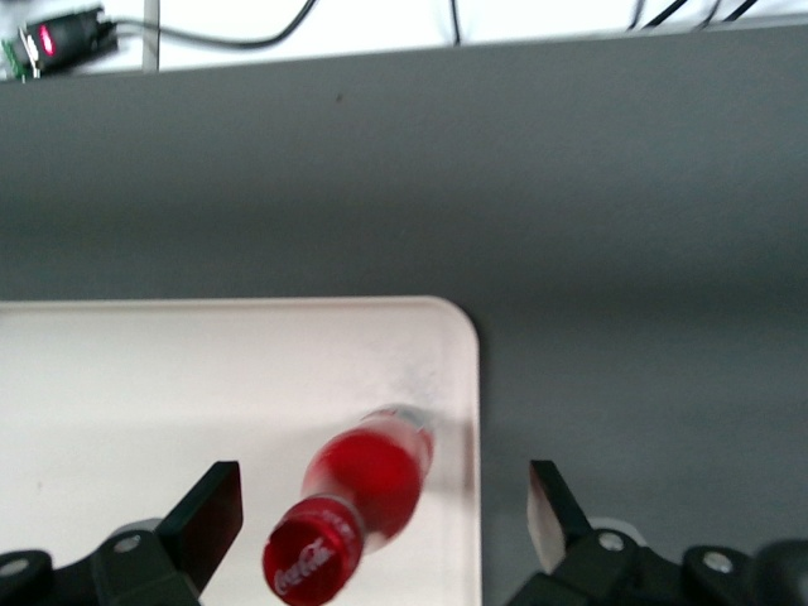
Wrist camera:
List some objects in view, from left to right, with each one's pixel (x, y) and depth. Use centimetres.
black electronic device: [66, 41]; 38.1 cm
white tray: [110, 413]; 34.3 cm
red plastic bottle: [361, 489]; 18.7 cm

